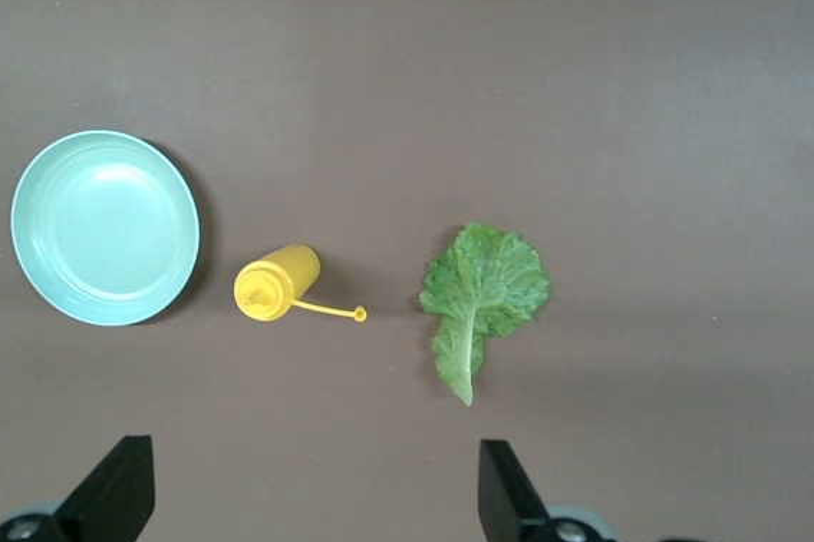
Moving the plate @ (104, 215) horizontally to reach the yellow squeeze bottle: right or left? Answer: Right.
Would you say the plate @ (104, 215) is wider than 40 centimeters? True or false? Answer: False.
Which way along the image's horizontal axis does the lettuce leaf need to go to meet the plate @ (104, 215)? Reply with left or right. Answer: Left.
